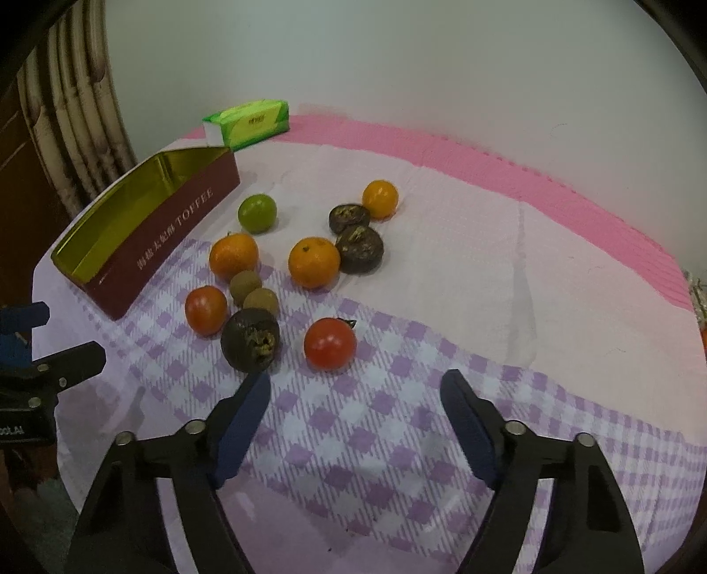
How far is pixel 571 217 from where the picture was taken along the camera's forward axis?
0.297 m

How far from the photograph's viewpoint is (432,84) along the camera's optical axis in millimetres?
344

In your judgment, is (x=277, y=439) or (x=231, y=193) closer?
(x=277, y=439)

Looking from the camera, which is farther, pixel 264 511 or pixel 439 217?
pixel 439 217

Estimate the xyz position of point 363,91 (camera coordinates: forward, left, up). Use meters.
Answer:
(0.402, -0.017, 0.389)

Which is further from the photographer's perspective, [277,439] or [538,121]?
[538,121]

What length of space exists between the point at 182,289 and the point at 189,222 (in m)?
0.089

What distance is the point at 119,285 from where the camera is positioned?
0.572 ft

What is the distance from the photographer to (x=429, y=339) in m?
0.182

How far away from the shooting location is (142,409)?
136 millimetres

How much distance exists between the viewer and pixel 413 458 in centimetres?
13.6

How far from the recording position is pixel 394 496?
0.403ft

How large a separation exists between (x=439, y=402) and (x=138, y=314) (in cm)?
25.1

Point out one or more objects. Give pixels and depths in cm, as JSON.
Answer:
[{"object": "red tomato", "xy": [330, 343], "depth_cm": 15.3}, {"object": "dark mangosteen", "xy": [251, 339], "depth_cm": 14.4}]

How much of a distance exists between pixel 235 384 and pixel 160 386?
59 millimetres

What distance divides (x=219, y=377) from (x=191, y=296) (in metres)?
0.059

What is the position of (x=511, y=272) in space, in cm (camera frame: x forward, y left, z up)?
(22.4, -14.6, 2.5)

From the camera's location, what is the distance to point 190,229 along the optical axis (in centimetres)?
24.9
